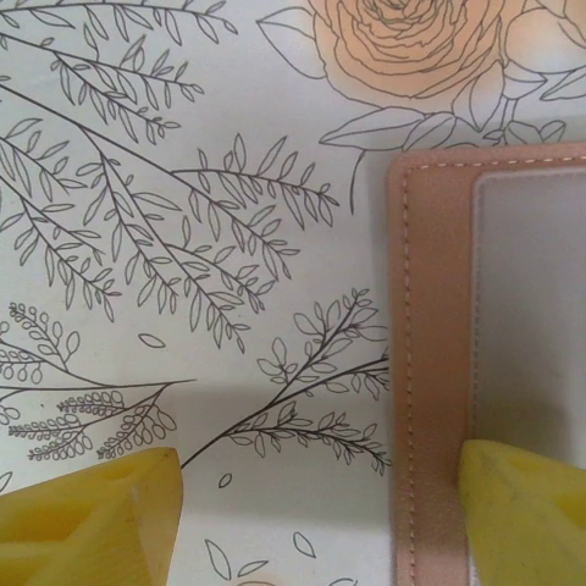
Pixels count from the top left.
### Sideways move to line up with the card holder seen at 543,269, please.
right 42 millimetres

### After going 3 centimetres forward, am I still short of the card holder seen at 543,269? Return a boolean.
false

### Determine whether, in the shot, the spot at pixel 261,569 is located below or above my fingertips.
below

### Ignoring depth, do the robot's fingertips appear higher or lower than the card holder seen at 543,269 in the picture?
lower

